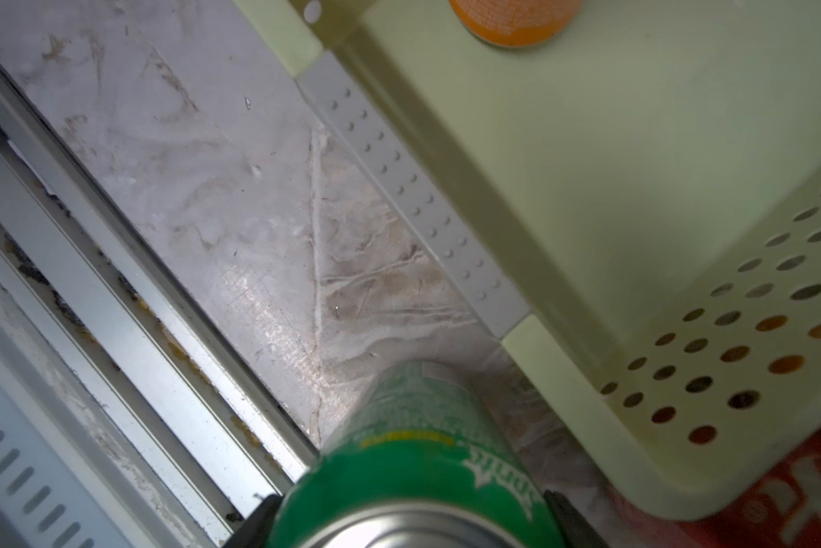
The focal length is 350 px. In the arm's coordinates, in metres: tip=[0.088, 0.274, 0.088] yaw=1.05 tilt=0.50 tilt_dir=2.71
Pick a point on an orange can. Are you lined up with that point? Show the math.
Orange can: pixel (512, 22)
Spot straight below the gripper: (426, 429)
Offset right in the picture ≈ 0.036 m
Offset up in the picture ≈ 0.164 m
Picture right, in the arm's axes = (cos(yaw), sin(yaw)) = (cos(1.05), sin(1.05)) = (0.498, 0.867)
Picture up, in the arm's axes = (-sin(yaw), cos(yaw)) = (-0.867, 0.498)
Move = offset right × picture right + offset up × picture up = 0.036 × (0.498, 0.867) + 0.164 × (-0.867, 0.498) = (-0.124, 0.113) m
New position = tip + move = (0.088, 0.274) + (-0.124, 0.113) = (-0.036, 0.387) m
Distance to move = √((-0.124)² + 0.113²) = 0.168 m
Lined up (within 0.02 m)? 0.168 ≥ 0.02, so no
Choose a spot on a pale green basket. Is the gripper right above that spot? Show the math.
Pale green basket: pixel (680, 165)
Spot straight below the gripper: (426, 429)
Offset right in the picture ≈ 0.120 m
Offset up in the picture ≈ 0.117 m
Picture right, in the arm's axes = (cos(yaw), sin(yaw)) = (cos(1.05), sin(1.05)) = (0.498, 0.867)
Picture up, in the arm's axes = (-sin(yaw), cos(yaw)) = (-0.867, 0.498)
Move = offset right × picture right + offset up × picture up = 0.120 × (0.498, 0.867) + 0.117 × (-0.867, 0.498) = (-0.042, 0.162) m
New position = tip + move = (0.088, 0.274) + (-0.042, 0.162) = (0.046, 0.436) m
Distance to move = √((-0.042)² + 0.162²) = 0.167 m
Lined up (within 0.02 m)? 0.167 ≥ 0.02, so no
